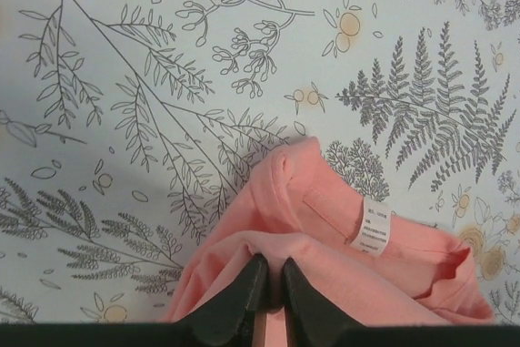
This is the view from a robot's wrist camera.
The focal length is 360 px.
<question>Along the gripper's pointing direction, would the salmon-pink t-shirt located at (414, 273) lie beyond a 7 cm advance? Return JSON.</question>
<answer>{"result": false}</answer>
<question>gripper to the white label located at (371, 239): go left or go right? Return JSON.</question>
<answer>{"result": "right"}</answer>
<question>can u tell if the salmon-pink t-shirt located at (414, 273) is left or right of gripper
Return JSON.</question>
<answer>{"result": "right"}</answer>
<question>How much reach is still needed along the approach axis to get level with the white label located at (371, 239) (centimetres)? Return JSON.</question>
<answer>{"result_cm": 5.0}</answer>
